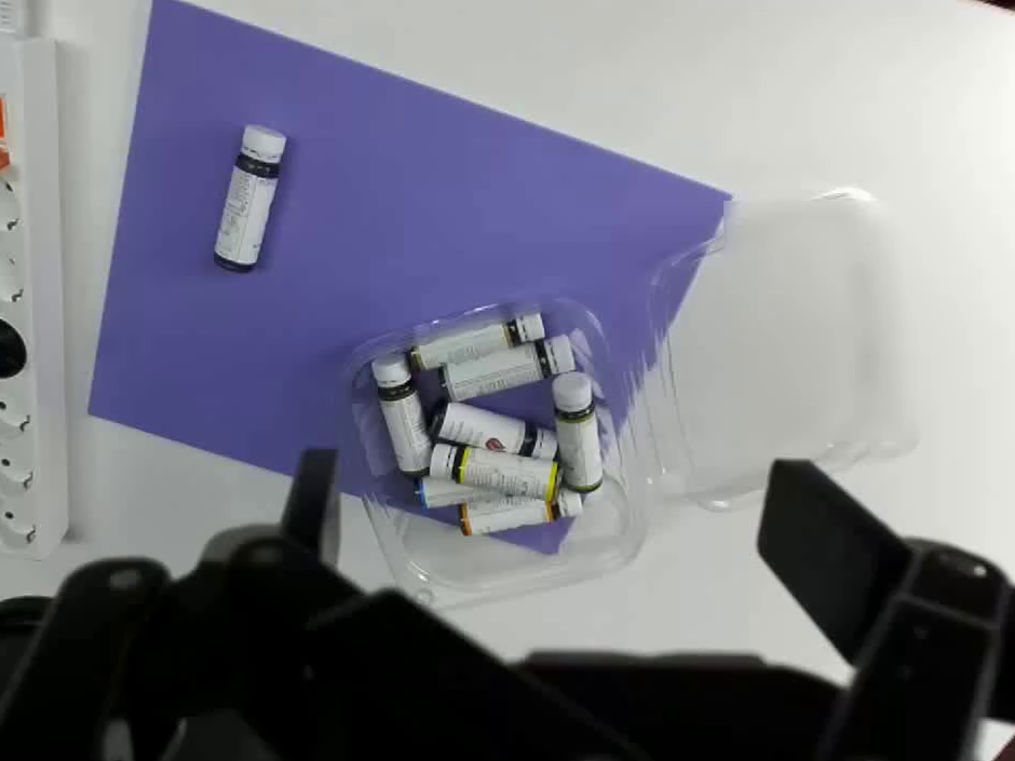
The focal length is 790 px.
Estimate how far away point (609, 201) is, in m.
0.445
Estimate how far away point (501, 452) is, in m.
0.486
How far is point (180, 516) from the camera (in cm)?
55.7
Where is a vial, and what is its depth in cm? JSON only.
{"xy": [261, 141], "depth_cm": 42.1}
